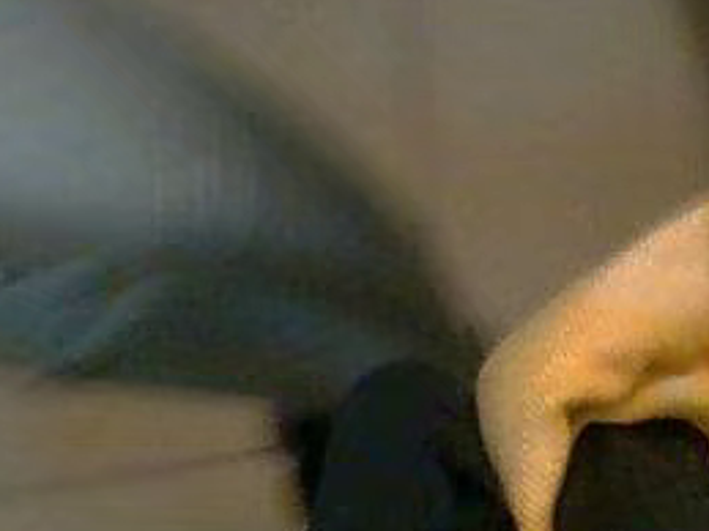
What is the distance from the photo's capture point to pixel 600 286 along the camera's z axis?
7.6cm

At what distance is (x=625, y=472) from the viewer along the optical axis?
71 mm

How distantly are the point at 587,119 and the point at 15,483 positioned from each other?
0.52 m

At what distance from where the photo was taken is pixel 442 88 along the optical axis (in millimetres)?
904

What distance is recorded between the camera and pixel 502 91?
2.925ft

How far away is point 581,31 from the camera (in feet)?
2.95

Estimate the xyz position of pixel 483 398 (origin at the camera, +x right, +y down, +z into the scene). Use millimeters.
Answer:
(9, 9, 75)

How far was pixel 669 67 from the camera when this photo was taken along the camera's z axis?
0.87m

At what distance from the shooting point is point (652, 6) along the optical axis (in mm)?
890

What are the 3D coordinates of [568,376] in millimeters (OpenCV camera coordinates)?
(14, 7, 73)

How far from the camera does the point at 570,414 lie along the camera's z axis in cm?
7.4

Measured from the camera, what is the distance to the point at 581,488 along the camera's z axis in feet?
0.23

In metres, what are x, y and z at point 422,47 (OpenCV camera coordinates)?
(0.056, -0.178, 0.926)
